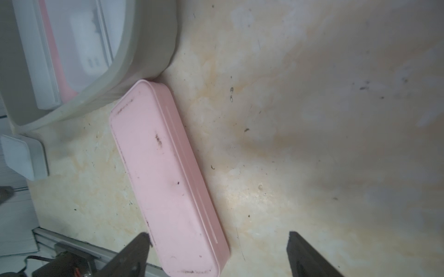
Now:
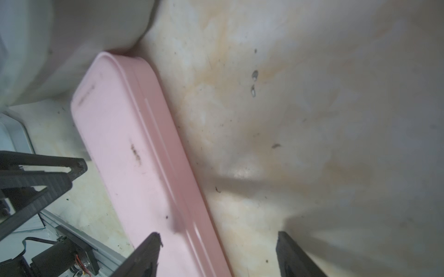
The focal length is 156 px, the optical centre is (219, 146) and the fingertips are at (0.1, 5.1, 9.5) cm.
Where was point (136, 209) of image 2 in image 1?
[154, 184]
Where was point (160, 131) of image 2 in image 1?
[174, 126]
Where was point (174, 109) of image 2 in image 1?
[182, 115]
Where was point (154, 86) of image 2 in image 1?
[170, 99]
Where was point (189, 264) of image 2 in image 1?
[194, 218]
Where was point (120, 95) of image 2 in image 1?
[151, 103]
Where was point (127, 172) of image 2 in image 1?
[149, 156]
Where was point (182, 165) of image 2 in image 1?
[188, 149]
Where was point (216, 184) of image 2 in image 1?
[211, 163]
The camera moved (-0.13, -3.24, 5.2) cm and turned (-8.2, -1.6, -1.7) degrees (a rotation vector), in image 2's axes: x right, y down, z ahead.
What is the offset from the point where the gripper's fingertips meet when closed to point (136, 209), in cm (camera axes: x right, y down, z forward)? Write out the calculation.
Same point in image 1: (154, 184)
Lens distortion: small
With the camera's turn undone = (154, 184) rotated by (8.2, 1.6, 1.7) degrees = (160, 159)
Shift in y = 159 - 209 = -50 px
Pixels from centre = 159 - 146 = 13 px
Depth = (focal length × move down - pixels from centre × move ahead) / shift = (156 × (-3.24) - 13 × 5.2) / (-50) = (-505.44 - 67.6) / (-50) = -573.04 / (-50) = 11.5 cm
Right of the camera ≈ -6.1 cm
Down from the camera ≈ 4.3 cm
From the fingertips = (right, down, depth) - fingertips = (-6.1, 4.3, 11.5) - (0.1, 5.1, 9.5) = (-6.2, -0.8, 2.0) cm
Would the fingertips close on that exact spot? no
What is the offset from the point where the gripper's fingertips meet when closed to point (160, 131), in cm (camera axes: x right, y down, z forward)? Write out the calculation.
Same point in image 1: (174, 126)
Lens distortion: small
With the camera's turn undone = (174, 126) rotated by (8.2, 1.6, 1.7) degrees = (178, 102)
Shift in y = 102 - 131 = -29 px
Pixels from centre = 102 - 146 = -44 px
Depth = (focal length × move down - pixels from centre × move ahead) / shift = (156 × (-3.24) - (-44) × 5.2) / (-29) = (-505.44 - (-228.8)) / (-29) = -276.64 / (-29) = 9.5 cm
Right of the camera = (x - centre x) × depth / focal length = (160 - 219) × 9.5 / 156 = -3.6 cm
Down from the camera = (y - centre y) × depth / focal length = (131 - 146) × 9.5 / 156 = -0.9 cm
From the fingertips = (right, down, depth) - fingertips = (-3.6, -0.9, 9.5) - (0.1, 5.1, 9.5) = (-3.7, -6.0, 0.0) cm
Would the fingertips close on that exact spot? no
